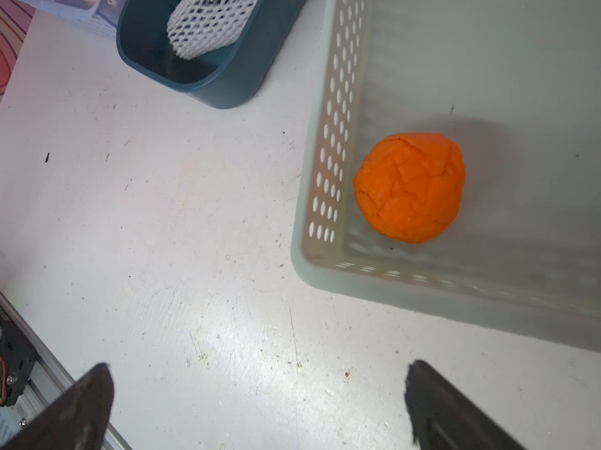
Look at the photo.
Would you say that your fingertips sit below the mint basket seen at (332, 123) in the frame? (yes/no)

yes

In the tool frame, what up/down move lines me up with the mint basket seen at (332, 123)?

43 mm up

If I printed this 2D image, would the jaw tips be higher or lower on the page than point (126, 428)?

higher

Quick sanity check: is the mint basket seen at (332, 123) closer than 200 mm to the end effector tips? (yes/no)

yes

